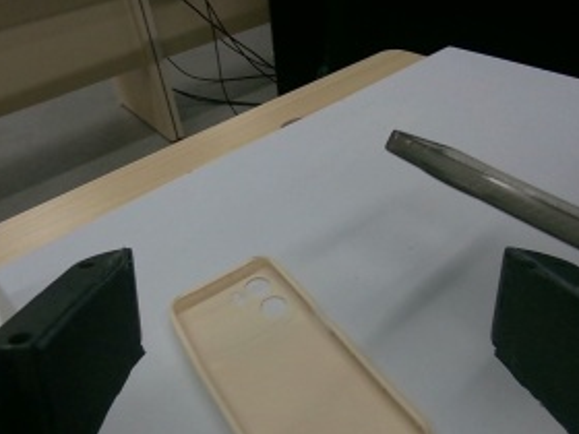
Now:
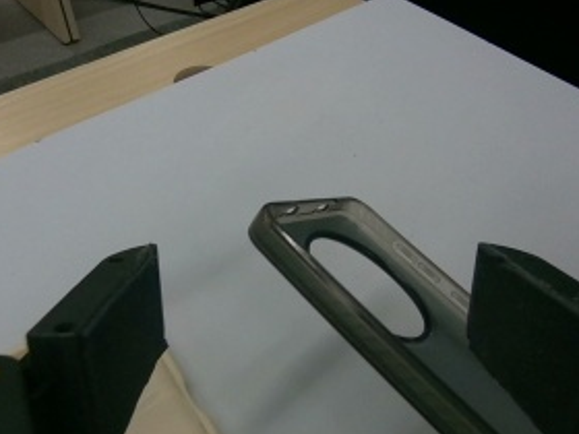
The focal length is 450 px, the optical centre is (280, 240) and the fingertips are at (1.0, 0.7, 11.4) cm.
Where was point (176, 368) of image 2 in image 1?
[310, 298]
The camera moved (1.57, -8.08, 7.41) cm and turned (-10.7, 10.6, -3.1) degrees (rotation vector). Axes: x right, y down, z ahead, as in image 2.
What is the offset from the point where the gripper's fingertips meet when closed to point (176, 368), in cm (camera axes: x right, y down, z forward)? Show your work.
Match in image 1: (310, 298)
Lens distortion: small
With the camera's turn undone = (310, 298) rotated by (10.7, -10.6, 3.1) degrees = (225, 213)
Parallax in y = 213 - 368 = -155 px
Pixels from centre = 213 - 240 = -27 px
Depth = (focal length * move down - pixels from centre * move ahead) / parallax = (450 * (-8.08) - (-27) * 7.41) / (-155) = (-3636 - (-200.07)) / (-155) = -3435.93 / (-155) = 22.2 cm
Right of the camera = (x - centre x) * depth / focal length = (176 - 280) * 22.2 / 450 = -5.1 cm
Down from the camera = (y - centre y) * depth / focal length = (368 - 240) * 22.2 / 450 = 6.3 cm
From the fingertips = (right, down, depth) - fingertips = (-5.1, 6.3, 22.2) - (1.0, 0.7, 11.4) = (-6.1, 5.6, 10.8) cm
Between the fingers? no
